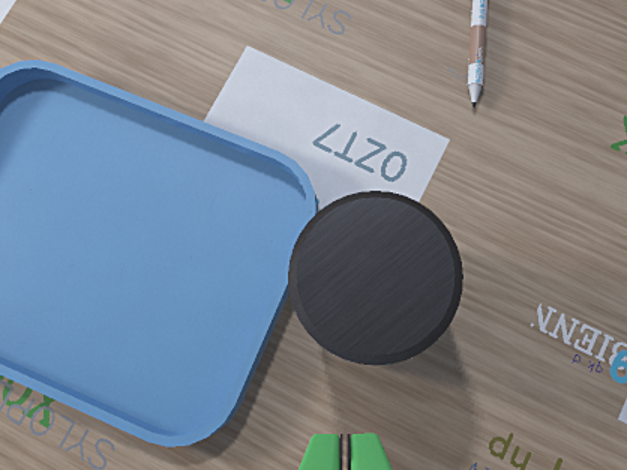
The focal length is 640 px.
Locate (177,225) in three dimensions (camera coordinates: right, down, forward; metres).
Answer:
(-0.081, -0.005, 0.389)

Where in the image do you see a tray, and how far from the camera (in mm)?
(101, 251), 390 mm

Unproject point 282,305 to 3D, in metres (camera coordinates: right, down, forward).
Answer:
(-0.017, 0.041, 0.374)

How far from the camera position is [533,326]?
36.2 cm

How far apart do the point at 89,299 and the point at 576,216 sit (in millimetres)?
292

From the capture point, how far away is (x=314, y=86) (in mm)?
401

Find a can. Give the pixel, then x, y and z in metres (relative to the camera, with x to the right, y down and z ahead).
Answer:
[375, 278], at (0.026, 0.018, 0.265)

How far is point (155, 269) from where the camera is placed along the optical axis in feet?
1.264

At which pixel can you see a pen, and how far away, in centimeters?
(479, 26), 38.9 centimeters

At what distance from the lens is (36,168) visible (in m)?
0.404

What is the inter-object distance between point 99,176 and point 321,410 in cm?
19.4

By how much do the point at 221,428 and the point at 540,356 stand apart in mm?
186

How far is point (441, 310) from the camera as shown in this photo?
0.260 meters

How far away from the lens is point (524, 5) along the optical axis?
1.310 feet

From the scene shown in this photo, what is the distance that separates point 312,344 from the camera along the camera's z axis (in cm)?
37.2

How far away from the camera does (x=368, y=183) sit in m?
0.387
